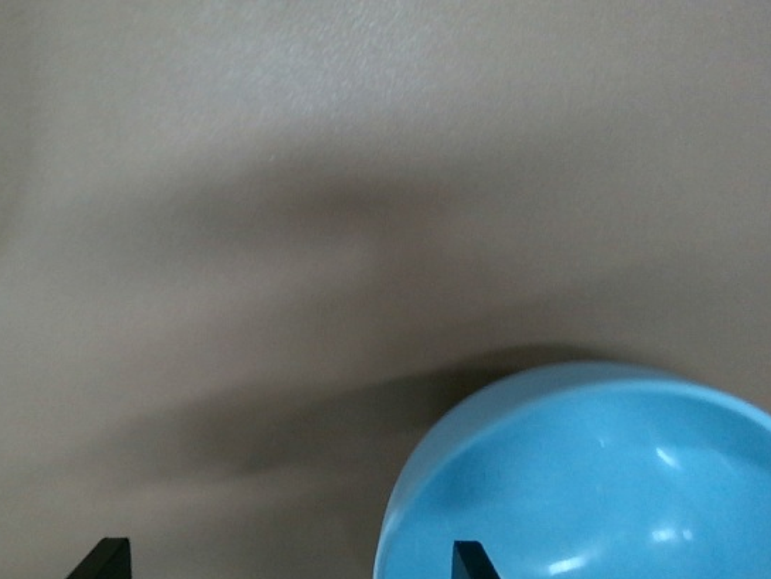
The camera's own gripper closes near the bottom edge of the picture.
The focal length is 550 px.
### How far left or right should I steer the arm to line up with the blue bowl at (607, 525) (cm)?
right by 11.5 centimeters

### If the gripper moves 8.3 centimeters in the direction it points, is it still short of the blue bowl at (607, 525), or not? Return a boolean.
false

